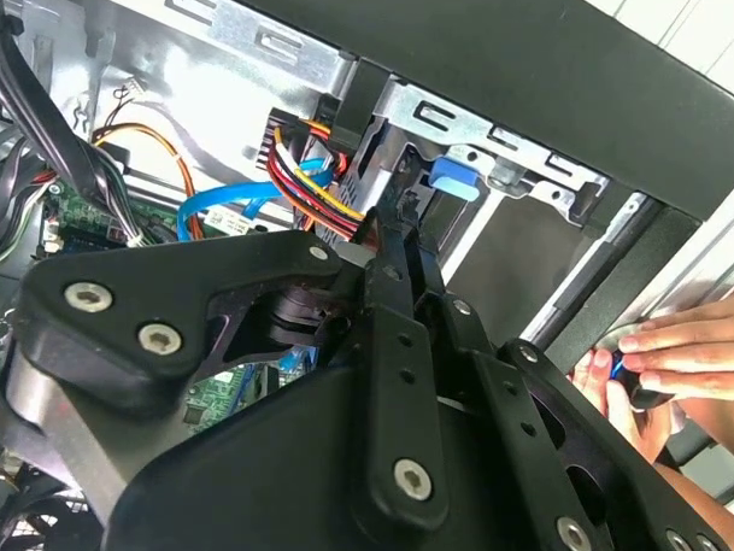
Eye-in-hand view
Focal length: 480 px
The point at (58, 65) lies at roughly 0.21 meters from the camera.
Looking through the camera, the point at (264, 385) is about 0.35 meters away.
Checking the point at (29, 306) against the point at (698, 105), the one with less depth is the point at (29, 306).
